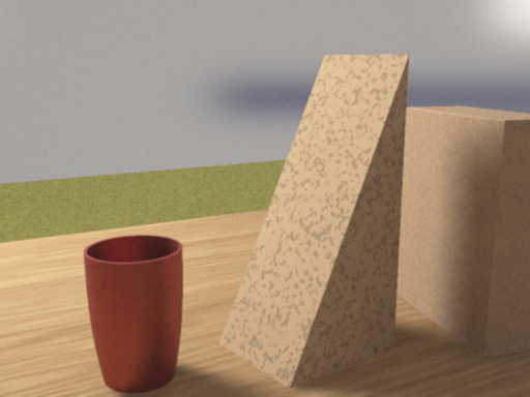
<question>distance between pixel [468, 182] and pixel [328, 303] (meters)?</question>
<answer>0.104 m</answer>
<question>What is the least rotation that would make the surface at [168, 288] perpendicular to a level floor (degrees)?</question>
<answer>1 deg</answer>
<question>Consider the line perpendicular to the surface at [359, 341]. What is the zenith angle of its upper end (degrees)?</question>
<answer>90 deg</answer>
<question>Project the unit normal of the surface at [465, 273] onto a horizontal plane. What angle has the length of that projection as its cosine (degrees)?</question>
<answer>0 deg</answer>
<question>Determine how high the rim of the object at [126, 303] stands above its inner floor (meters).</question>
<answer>0.063 m</answer>
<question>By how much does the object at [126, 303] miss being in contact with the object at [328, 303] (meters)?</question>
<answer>0.034 m</answer>
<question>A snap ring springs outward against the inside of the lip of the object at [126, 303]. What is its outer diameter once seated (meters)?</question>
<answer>0.045 m</answer>
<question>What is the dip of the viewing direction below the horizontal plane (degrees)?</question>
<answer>13 deg</answer>
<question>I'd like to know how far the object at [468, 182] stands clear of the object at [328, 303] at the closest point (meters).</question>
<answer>0.039 m</answer>
